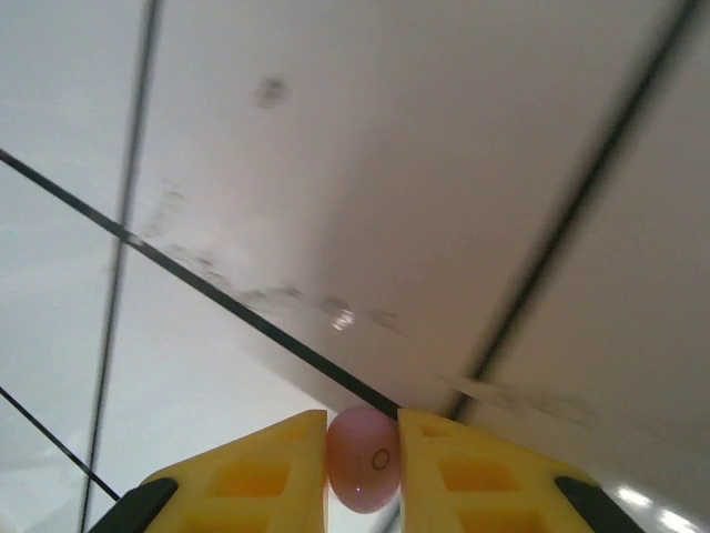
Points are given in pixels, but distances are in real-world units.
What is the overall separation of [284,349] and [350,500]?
0.117 feet

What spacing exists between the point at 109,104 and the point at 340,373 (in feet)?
0.296

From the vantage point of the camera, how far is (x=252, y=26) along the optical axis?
89 mm

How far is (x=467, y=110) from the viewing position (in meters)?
0.074

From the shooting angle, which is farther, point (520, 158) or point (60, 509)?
point (60, 509)

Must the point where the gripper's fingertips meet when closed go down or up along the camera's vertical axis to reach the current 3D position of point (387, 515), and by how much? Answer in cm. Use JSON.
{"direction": "down", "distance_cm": 2.3}

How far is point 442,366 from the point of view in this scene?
0.087 metres

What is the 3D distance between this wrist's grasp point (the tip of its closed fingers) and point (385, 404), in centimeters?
0.7

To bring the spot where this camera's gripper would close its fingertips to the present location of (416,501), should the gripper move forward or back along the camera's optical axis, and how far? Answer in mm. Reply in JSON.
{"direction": "back", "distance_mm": 31}

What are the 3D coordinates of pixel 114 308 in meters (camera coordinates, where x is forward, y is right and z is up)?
(0.131, -0.072, -0.011)

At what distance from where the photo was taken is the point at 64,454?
16.6cm

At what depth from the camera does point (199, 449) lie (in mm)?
128

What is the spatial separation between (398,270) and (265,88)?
0.153 feet

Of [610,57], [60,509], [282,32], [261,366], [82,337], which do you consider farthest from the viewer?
[60,509]

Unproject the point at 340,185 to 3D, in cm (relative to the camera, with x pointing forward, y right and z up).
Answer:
(8.8, -0.3, 1.7)

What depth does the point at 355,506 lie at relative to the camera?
0.090m

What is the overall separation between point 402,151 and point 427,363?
4.2 centimetres

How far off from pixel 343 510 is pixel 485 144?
0.297 feet

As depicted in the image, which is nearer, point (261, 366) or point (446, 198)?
point (446, 198)

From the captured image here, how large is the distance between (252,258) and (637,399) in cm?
8.1

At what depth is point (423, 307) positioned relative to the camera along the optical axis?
0.086 m

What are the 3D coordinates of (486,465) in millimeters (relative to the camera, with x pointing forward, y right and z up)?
(70, 21, -31)

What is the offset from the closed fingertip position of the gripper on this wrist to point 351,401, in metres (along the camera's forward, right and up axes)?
(0.006, -0.003, 0.005)

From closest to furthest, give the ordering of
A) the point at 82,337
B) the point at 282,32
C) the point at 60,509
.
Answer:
the point at 282,32
the point at 82,337
the point at 60,509

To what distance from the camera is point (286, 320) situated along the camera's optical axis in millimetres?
102

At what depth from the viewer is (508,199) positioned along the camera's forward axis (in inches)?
2.93
